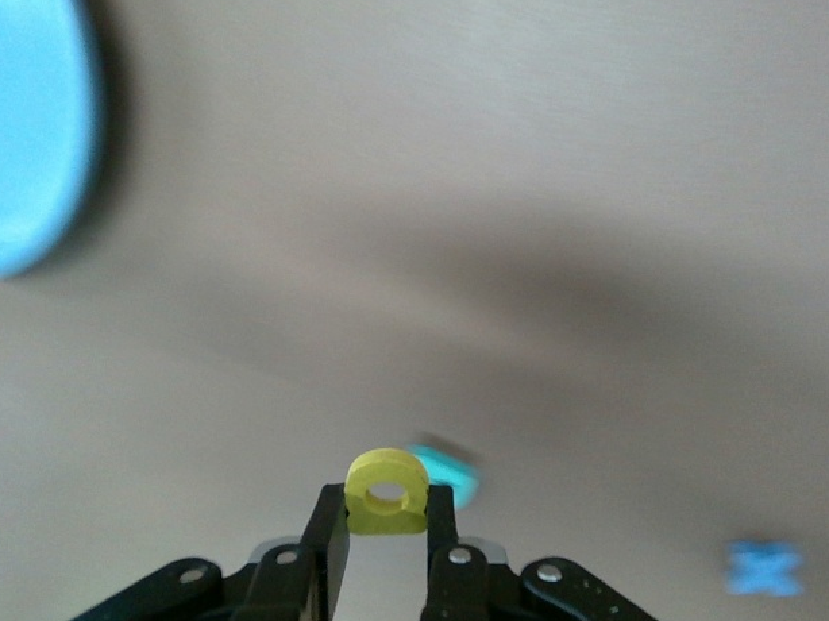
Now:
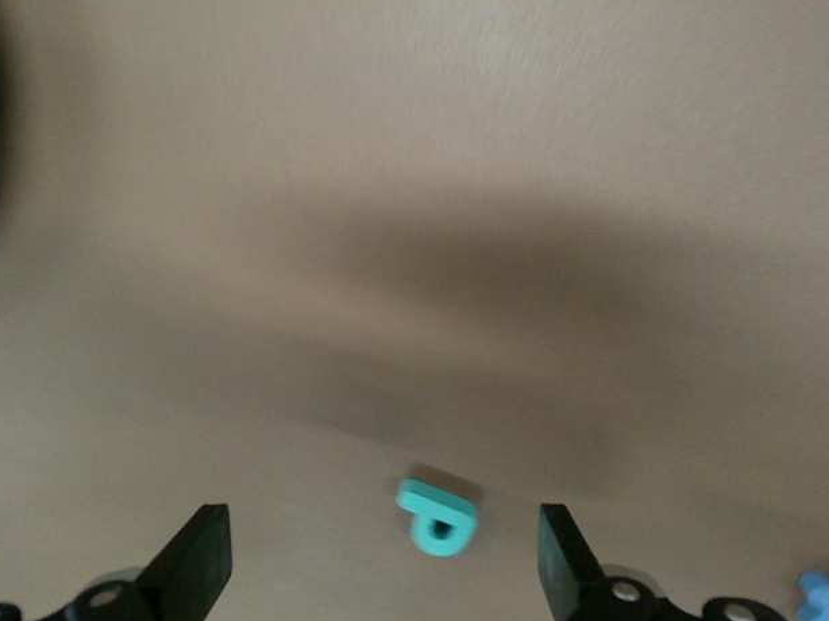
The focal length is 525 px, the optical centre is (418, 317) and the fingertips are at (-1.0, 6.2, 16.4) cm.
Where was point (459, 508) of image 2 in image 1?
[461, 471]
